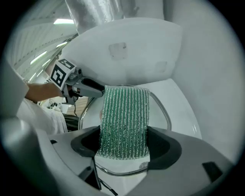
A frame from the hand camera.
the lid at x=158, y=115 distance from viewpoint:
17 cm
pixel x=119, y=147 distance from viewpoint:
7 cm
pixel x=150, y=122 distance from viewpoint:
17 cm
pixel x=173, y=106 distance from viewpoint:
17 cm
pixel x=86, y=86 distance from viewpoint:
17 cm
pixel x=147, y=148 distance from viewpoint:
7 cm
